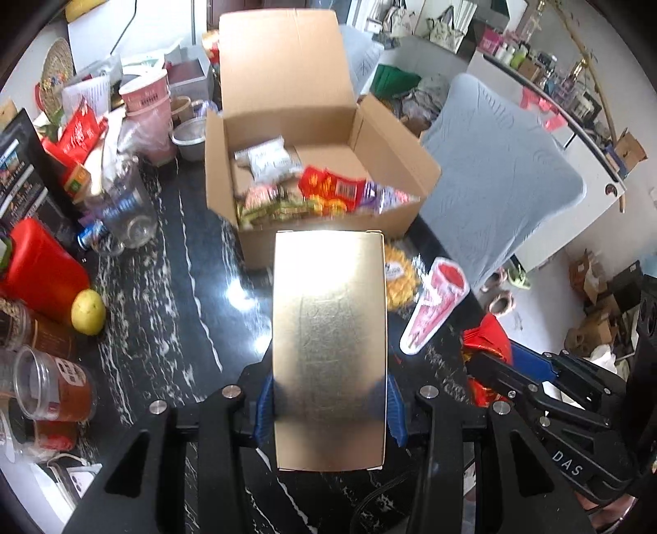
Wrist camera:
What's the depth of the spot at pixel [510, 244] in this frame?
510 millimetres.
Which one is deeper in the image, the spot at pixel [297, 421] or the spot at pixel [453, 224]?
The spot at pixel [453, 224].
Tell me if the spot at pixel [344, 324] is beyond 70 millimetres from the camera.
Yes.
